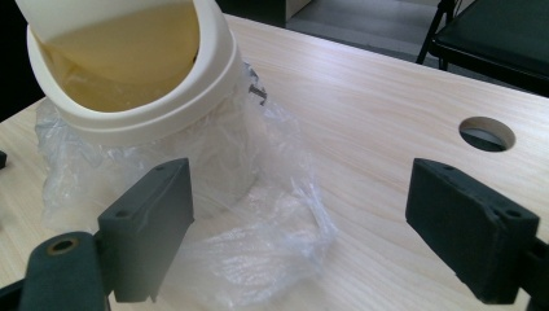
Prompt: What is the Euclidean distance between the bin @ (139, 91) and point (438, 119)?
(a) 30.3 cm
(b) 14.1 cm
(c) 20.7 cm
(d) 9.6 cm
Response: a

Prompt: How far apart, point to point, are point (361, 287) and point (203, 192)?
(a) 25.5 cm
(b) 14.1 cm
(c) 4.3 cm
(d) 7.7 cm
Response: b

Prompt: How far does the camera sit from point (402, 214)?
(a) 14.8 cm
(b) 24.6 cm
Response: b

